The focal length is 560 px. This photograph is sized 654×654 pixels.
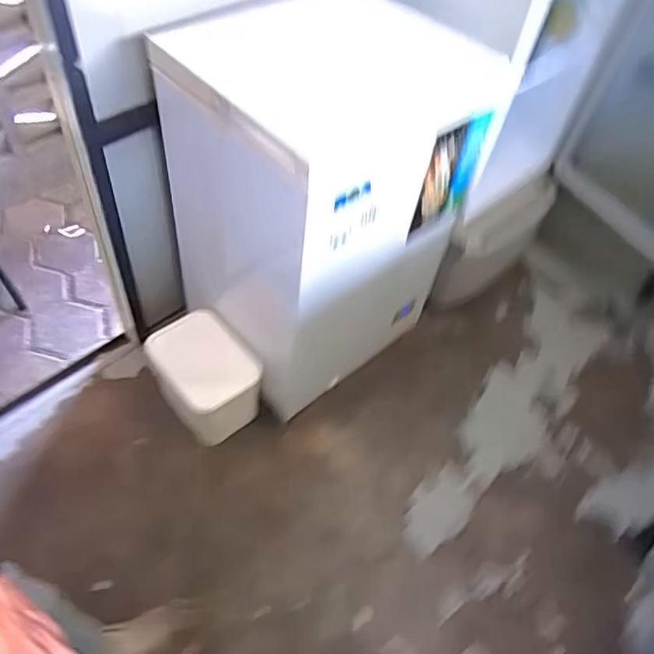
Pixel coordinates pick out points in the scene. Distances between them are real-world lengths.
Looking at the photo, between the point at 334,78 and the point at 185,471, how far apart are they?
103.6cm

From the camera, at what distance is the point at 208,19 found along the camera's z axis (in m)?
1.140

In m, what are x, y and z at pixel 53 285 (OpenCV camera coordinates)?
(-0.943, -0.144, 1.939)

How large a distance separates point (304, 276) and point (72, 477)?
818 millimetres

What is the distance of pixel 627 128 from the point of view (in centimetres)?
192.2

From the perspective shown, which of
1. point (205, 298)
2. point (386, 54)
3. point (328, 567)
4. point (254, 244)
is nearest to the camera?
point (386, 54)

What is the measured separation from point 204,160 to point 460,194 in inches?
24.32

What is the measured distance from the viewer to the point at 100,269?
2.034m

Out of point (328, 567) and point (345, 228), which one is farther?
point (328, 567)

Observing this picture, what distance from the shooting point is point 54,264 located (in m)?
1.991

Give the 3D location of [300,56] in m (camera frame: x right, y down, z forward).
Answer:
(-0.057, -0.593, 1.233)

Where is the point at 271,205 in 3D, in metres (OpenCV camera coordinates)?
(-0.136, -0.296, 1.376)

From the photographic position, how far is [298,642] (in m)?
1.259

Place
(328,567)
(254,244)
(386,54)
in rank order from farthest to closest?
1. (254,244)
2. (328,567)
3. (386,54)

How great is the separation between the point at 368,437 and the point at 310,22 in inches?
41.59

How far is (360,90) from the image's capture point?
1.282 metres

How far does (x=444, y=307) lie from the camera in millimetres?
1805

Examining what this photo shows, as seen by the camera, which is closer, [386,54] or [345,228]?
[345,228]

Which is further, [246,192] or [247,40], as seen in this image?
[246,192]

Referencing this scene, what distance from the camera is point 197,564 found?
125.0cm

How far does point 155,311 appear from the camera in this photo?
167.8cm

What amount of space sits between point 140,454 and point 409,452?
0.736 metres

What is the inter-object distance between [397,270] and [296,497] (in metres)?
0.666
